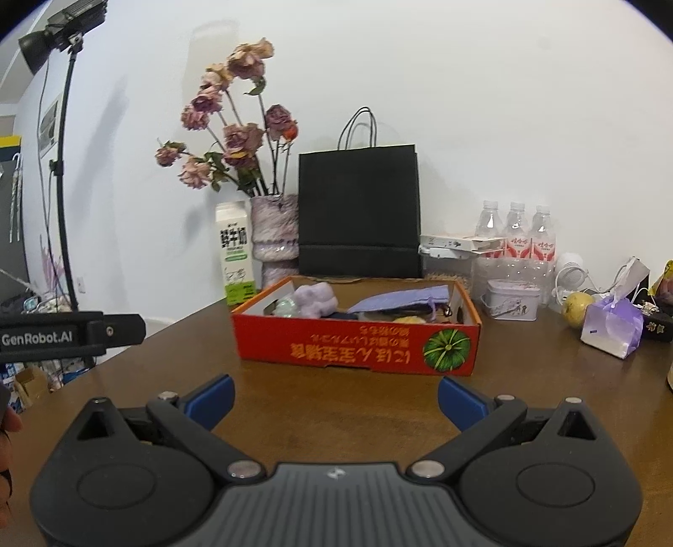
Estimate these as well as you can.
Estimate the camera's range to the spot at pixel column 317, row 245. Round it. Approximately 65 cm.
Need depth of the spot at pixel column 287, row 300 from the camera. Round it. Approximately 51 cm.
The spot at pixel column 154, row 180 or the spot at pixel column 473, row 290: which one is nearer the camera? The spot at pixel column 473, row 290.
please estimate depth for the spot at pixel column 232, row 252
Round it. Approximately 67 cm.
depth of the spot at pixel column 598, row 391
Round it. Approximately 28 cm.
